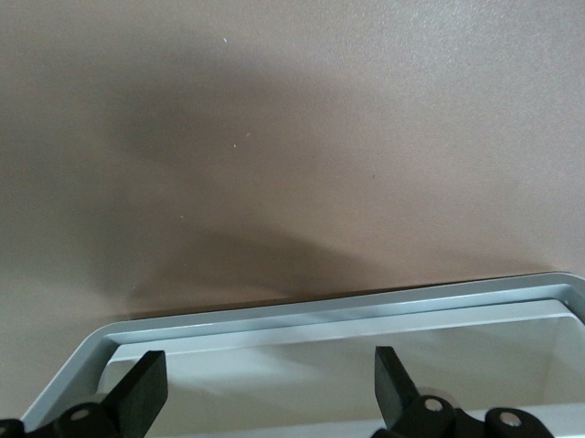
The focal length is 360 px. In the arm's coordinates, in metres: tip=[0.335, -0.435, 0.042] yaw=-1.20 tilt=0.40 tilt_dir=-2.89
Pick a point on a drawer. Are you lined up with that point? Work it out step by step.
Drawer: at (320, 319)
Going straight down, the gripper lands at: (281, 290)
Error right in the picture ≈ 0.023 m
Error up in the picture ≈ -0.007 m
Picture right, in the arm's axes = (cos(yaw), sin(yaw)) = (cos(-1.20), sin(-1.20)) = (0.362, -0.932)
Picture up, in the arm's axes = (-sin(yaw), cos(yaw)) = (0.932, 0.362)
Move = error right * picture right + error up * picture up = 0.023 * (0.362, -0.932) + (-0.007) * (0.932, 0.362) = (0.002, -0.024) m
Target = tip + move = (0.335, -0.435) + (0.002, -0.024) = (0.337, -0.459) m
Length of the move = sqrt(0.002^2 + (-0.024)^2) = 0.024 m
Lined up (within 0.02 m)? 0.024 >= 0.02, so no
